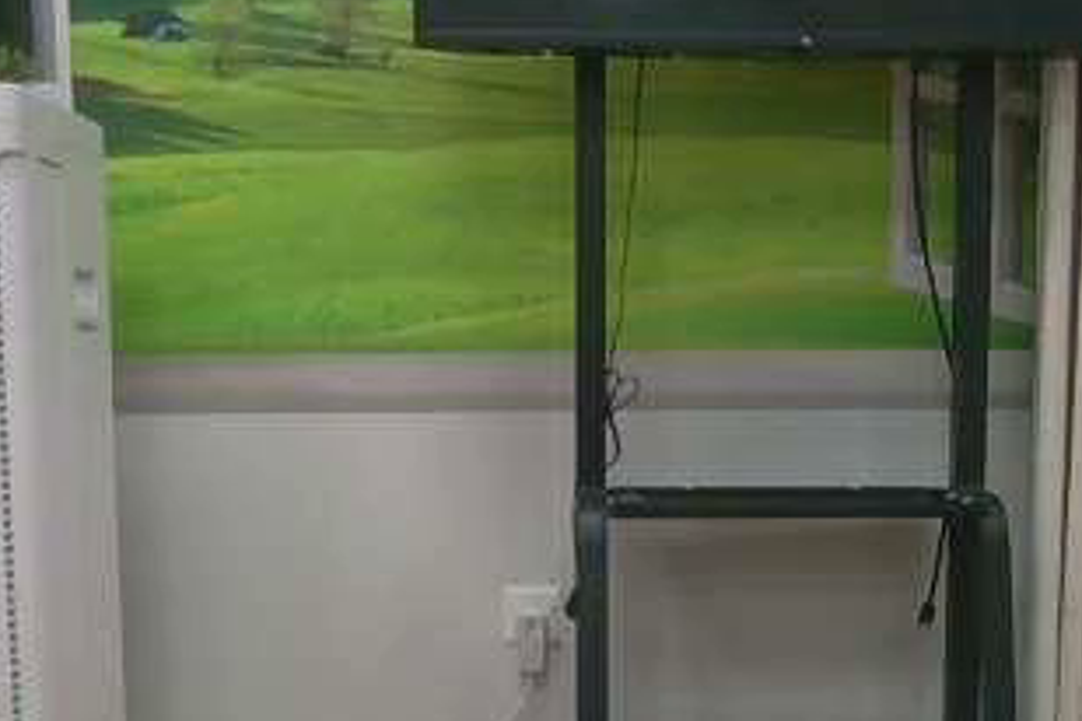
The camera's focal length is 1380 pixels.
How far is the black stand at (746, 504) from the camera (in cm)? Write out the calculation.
Actual size: about 54.2 cm
Edges: (576, 504), (999, 504)
Size in the image = 999 - 576 = 423 px
Depth = focal length * actual size / size in the image = 1380 * 54.2 / 423 = 176.8 cm
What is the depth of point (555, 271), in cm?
196.6
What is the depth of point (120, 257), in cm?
196.6
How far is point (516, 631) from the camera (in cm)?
200.9
